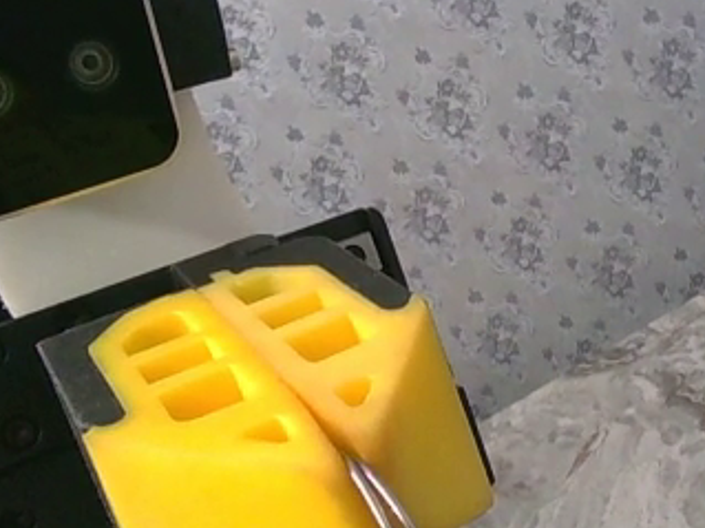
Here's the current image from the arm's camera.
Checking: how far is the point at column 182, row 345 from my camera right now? Somewhere near 4.9 inches.
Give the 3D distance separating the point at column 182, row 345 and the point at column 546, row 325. The distance is about 25.8 inches.
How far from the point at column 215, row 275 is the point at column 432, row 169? 22.4 inches or so.
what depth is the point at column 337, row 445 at I'd estimate 3.9 inches.
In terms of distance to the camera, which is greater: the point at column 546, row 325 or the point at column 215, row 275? I think the point at column 546, row 325.
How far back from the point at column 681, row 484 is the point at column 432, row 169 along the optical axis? Something like 7.7 inches.
